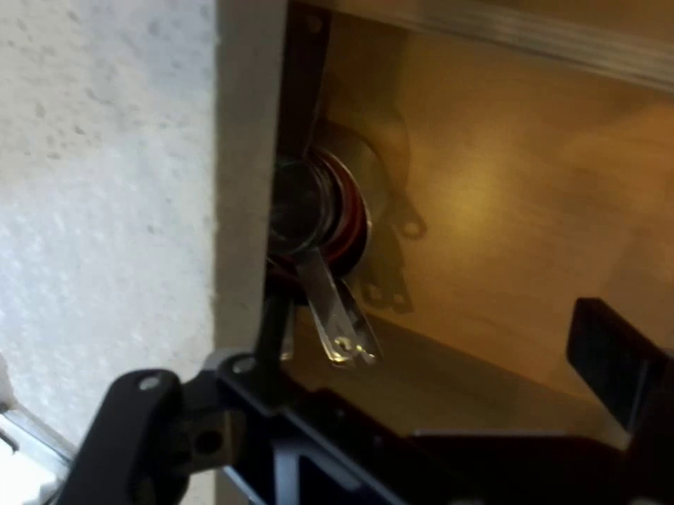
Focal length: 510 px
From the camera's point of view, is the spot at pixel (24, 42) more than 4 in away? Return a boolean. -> true
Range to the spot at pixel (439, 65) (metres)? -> 0.259 m
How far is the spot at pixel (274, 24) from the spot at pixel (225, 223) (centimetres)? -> 6.0 cm
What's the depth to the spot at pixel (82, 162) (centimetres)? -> 17.1 cm
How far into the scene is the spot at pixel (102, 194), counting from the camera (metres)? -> 0.174 m
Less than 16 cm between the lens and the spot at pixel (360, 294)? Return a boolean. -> false
